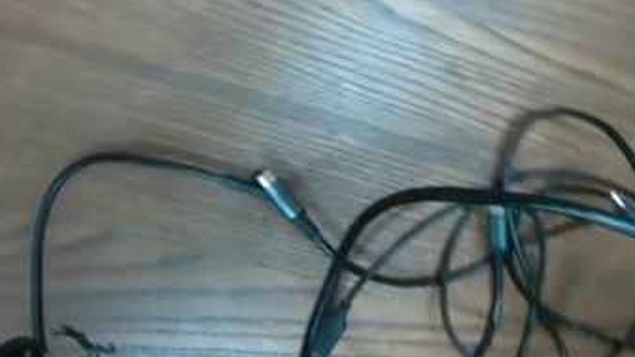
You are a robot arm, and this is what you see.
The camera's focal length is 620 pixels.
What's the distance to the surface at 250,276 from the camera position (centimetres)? 34.2 cm.
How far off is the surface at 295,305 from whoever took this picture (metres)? 0.346 m.
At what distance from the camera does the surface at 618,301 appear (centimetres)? 36.5 cm.
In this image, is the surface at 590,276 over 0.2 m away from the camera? Yes.
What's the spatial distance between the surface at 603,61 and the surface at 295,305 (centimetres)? 22.4 cm.
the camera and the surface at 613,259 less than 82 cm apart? Yes.
